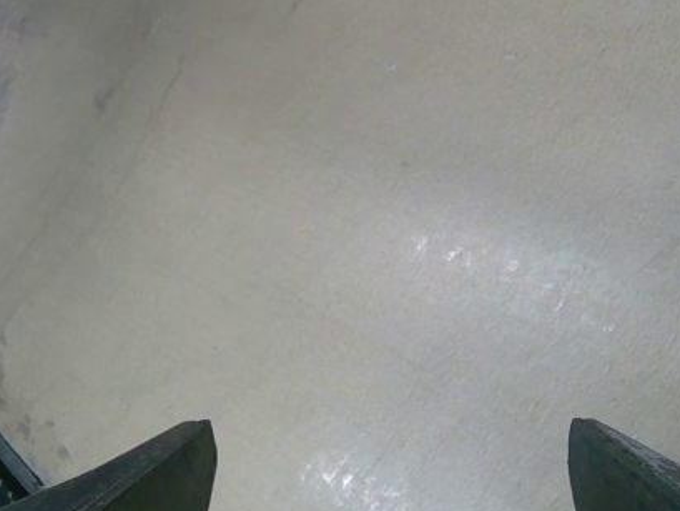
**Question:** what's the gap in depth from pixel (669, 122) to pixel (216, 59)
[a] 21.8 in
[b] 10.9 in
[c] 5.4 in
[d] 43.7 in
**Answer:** [c]

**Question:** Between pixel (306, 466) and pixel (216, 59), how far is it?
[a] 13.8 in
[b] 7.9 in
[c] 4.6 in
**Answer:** [b]

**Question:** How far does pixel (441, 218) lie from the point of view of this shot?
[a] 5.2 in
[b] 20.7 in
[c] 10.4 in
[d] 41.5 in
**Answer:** [c]

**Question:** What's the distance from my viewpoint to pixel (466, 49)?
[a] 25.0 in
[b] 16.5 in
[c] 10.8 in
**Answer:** [c]

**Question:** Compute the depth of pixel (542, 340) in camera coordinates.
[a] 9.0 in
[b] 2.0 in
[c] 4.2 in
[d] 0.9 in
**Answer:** [a]

